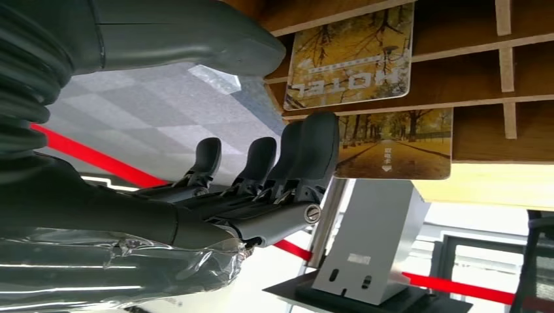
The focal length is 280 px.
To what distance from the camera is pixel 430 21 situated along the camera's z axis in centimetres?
12.7

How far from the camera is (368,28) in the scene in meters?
0.134
